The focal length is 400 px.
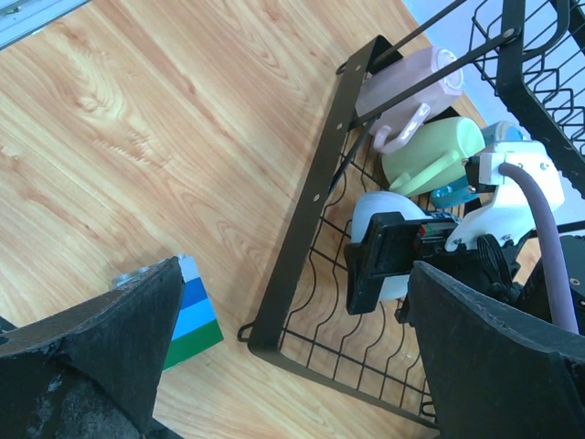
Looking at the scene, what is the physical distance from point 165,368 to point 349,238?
9.67 inches

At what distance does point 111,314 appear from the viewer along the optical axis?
9.3 centimetres

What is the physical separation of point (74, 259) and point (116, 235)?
3.7 cm

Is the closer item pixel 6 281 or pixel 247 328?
pixel 6 281

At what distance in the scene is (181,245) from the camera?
1.189 feet

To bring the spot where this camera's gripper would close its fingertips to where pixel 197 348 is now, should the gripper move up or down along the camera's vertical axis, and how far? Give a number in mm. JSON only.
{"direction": "down", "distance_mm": 86}

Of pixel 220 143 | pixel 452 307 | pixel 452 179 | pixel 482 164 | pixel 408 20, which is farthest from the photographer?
pixel 408 20

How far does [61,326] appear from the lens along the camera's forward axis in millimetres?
86

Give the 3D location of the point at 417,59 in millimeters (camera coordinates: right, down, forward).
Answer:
(135, -172, 425)

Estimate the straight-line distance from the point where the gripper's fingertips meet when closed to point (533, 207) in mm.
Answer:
137

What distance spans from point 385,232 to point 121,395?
0.207 metres

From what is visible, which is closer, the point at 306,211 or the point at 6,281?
the point at 6,281

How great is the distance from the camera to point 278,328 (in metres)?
0.321

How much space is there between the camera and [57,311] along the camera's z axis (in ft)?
0.973

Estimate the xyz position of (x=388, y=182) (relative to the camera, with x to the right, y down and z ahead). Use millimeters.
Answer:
(124, -47, 505)

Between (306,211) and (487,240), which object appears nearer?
(487,240)

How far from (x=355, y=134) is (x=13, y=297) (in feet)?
1.278

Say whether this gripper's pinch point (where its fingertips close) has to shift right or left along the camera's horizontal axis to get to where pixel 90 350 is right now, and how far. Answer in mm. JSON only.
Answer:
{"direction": "left", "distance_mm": 43}

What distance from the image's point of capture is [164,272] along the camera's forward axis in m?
0.130

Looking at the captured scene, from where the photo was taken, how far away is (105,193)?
335 millimetres

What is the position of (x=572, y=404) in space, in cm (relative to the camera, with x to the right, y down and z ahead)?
(4.5, 2.9, 6.1)

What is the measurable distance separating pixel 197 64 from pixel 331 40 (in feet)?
0.711

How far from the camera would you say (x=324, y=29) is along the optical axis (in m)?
0.541

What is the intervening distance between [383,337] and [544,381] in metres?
0.433

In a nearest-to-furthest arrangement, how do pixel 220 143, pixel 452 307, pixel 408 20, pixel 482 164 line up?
pixel 452 307 → pixel 482 164 → pixel 220 143 → pixel 408 20

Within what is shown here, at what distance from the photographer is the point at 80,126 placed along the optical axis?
335mm

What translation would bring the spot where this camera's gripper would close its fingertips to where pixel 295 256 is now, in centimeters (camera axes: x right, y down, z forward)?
(0.2, 1.5, 21.3)
